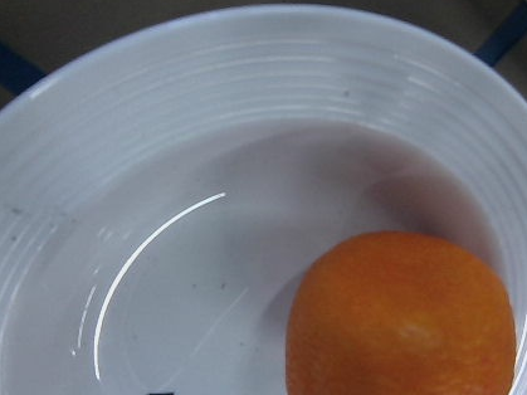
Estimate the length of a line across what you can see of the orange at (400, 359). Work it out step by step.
Actual size: about 6.8 cm
Endpoints: (286, 359), (513, 359)
Apparent size = 513 - 286 = 227 px
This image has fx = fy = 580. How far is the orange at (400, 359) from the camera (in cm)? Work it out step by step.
Distance from the camera = focal length * actual size / apparent size = 580 * 6.8 / 227 = 17.4 cm
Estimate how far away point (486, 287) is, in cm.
17.5
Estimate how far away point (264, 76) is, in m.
0.149
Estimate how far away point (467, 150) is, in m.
0.177
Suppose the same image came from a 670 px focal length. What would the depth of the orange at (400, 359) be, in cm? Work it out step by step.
Distance from the camera = focal length * actual size / apparent size = 670 * 6.8 / 227 = 20.1 cm
